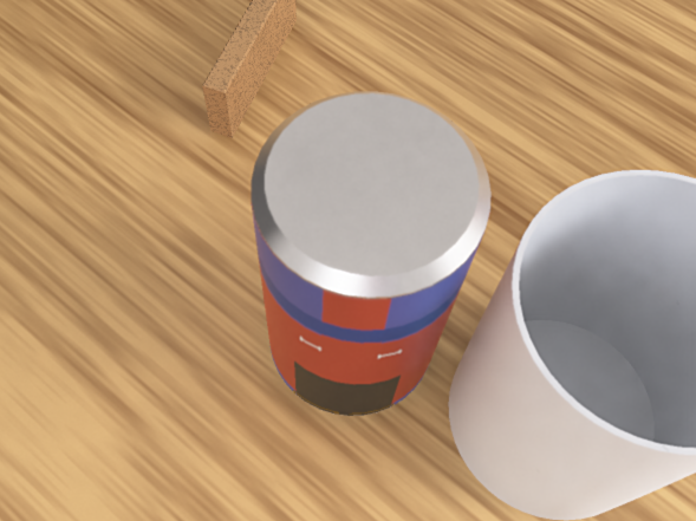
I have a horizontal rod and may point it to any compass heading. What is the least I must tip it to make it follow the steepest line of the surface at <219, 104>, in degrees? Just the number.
90
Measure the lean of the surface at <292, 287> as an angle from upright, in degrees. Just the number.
0
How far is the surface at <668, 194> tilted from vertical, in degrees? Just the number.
0
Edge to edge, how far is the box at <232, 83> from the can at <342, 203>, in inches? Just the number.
3.1
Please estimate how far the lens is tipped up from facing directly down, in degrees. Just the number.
27
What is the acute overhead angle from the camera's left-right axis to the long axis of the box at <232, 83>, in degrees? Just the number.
69
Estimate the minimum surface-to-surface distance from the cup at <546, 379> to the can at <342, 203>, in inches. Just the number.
0.4
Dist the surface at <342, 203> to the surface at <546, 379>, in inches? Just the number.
2.7
